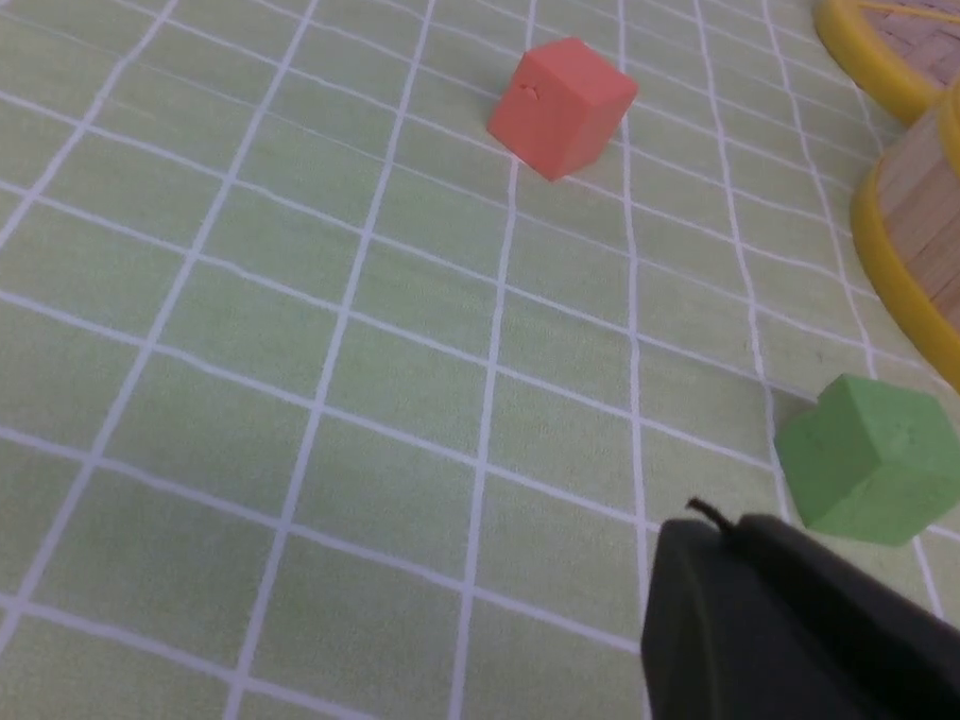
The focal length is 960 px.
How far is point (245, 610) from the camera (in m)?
0.214
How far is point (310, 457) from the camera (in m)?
0.248
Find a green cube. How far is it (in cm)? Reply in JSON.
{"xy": [873, 460], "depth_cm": 27.3}
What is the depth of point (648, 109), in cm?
45.1
